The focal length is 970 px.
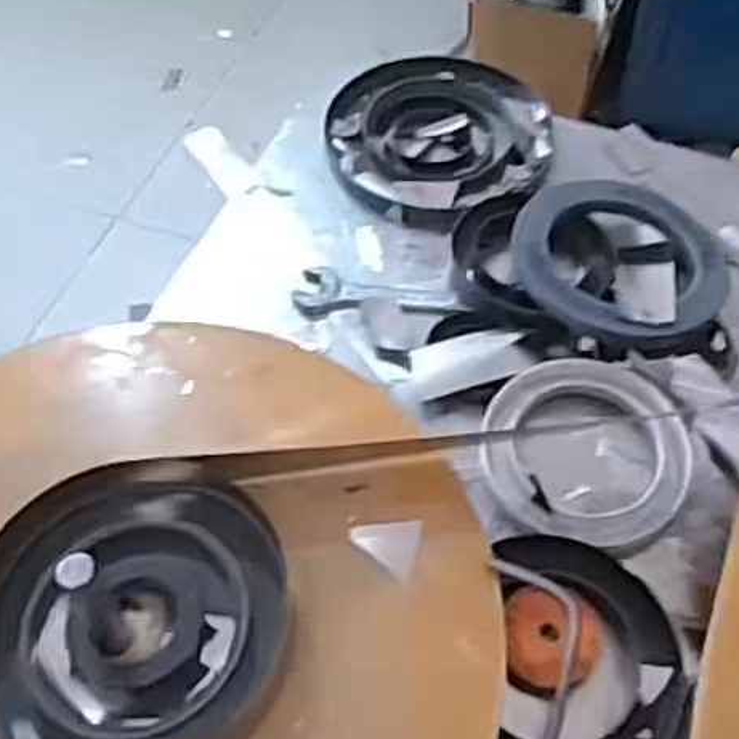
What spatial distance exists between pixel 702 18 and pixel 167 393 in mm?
1364

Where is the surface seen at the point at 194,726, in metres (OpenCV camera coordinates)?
(-0.086, 0.175, 0.493)

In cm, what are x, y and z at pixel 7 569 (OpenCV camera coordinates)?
(-18.7, 10.3, 51.6)

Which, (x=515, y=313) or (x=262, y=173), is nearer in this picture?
(x=515, y=313)

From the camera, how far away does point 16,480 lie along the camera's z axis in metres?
0.573

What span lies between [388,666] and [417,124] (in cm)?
47.7

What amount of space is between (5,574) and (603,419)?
1.251 feet

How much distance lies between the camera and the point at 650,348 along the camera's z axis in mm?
665

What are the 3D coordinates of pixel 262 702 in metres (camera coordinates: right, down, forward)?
(-0.053, 0.166, 0.500)

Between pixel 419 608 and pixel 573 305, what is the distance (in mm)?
245

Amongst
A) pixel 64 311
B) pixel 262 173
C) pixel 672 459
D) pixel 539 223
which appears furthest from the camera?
pixel 64 311

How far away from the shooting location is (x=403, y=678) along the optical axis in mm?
511

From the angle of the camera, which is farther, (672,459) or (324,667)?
(672,459)

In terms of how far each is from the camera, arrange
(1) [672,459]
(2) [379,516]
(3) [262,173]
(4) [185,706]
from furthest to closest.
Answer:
1. (3) [262,173]
2. (1) [672,459]
3. (2) [379,516]
4. (4) [185,706]

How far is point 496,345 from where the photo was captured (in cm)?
67.4

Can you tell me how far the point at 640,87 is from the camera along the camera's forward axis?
1.725m

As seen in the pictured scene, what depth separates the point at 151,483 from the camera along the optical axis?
55.0cm

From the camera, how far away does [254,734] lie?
49.3 cm

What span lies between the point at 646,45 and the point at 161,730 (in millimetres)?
1531

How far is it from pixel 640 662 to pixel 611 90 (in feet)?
4.788

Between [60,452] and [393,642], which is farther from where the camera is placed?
[60,452]

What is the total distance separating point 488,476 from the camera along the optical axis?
24.68 inches

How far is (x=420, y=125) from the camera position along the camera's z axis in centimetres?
82.1
